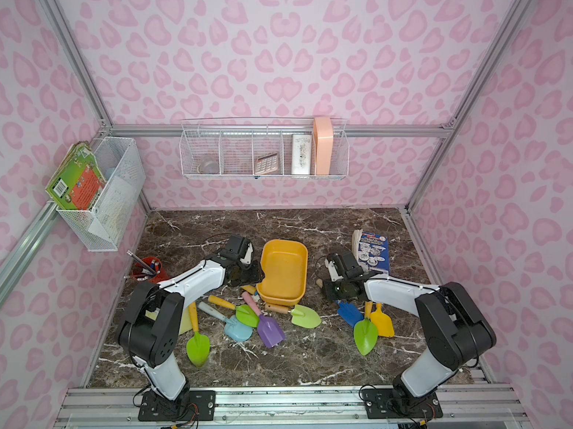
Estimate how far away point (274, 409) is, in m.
0.75
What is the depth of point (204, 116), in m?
0.95
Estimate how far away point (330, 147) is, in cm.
84.7
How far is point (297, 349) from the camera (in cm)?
84.9
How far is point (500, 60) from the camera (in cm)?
78.9
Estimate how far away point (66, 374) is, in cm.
77.8
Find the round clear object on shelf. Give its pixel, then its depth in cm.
(207, 167), 94.8 cm
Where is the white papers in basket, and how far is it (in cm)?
(116, 196), 87.4 cm
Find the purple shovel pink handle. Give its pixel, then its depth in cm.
(271, 333), 86.8 cm
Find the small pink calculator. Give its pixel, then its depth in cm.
(269, 163), 96.3 cm
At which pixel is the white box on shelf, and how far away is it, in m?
(301, 144), 0.935 m
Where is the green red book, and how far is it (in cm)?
(77, 183), 73.2 cm
